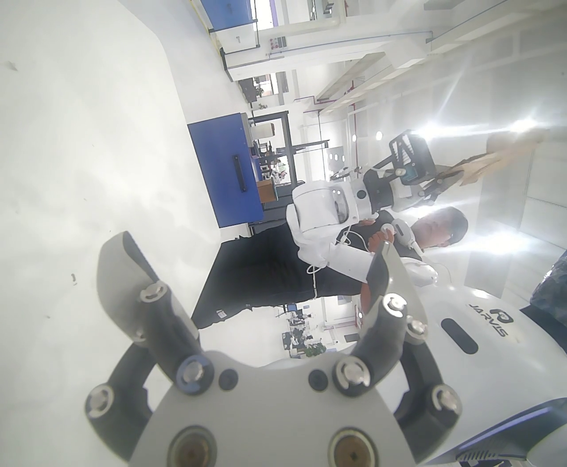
<question>how far between the spot at 391,264 and the spot at 380,98
A) 3.52 m
B) 33.99 m
C) 15.96 m
D) 7.49 m</question>
<answer>D</answer>
<question>The spot at 380,98 is further than the spot at 391,264 by how much?
A) 5.73 m
B) 14.30 m
C) 9.05 m</question>
<answer>A</answer>
<question>Tell me how far into the scene the spot at 395,28 sits, measured from the camera.
A) 4.21 m
B) 1.31 m
C) 2.35 m
D) 7.56 m</question>
<answer>A</answer>
<question>Tell me the distance from the viewpoint to the spot at 163,324.
A) 0.07 m
B) 0.03 m
C) 0.14 m
D) 0.02 m</question>
<answer>A</answer>
